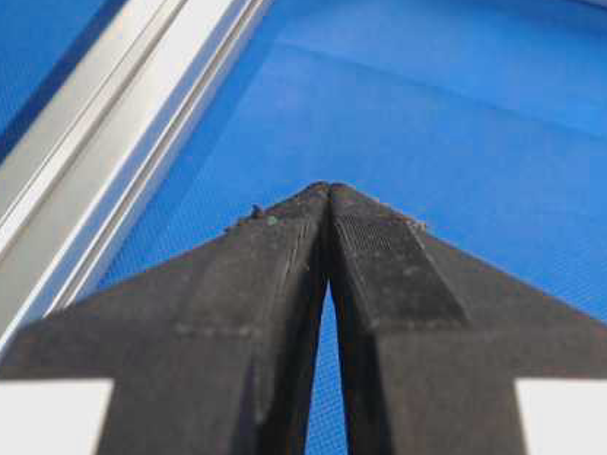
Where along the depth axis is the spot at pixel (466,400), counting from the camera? About 6.9cm from the camera.
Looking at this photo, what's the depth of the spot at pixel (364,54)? Maybe 31.0cm.
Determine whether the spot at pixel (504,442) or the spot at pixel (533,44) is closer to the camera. The spot at pixel (504,442).
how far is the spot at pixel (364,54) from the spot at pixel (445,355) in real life Roughly 24.7cm in a straight line.
